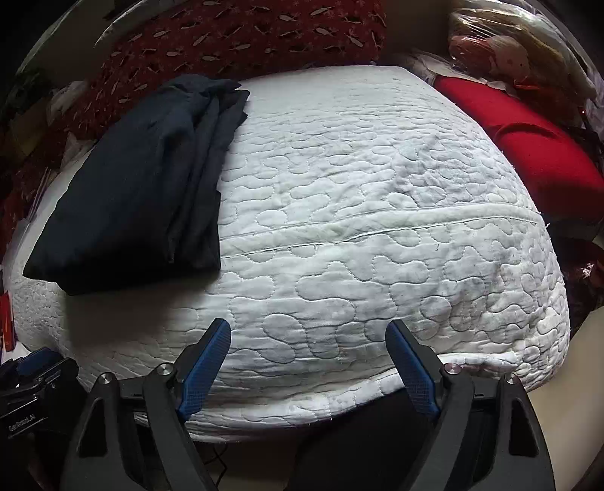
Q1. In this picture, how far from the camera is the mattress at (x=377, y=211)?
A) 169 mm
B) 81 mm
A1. A

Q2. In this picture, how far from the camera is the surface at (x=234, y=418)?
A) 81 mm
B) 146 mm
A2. B

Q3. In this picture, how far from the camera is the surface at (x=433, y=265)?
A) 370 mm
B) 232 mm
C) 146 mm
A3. C

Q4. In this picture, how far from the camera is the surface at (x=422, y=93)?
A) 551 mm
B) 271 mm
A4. B

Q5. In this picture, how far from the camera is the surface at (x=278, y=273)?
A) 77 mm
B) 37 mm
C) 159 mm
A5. C

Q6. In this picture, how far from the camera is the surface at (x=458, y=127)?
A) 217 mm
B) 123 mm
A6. A

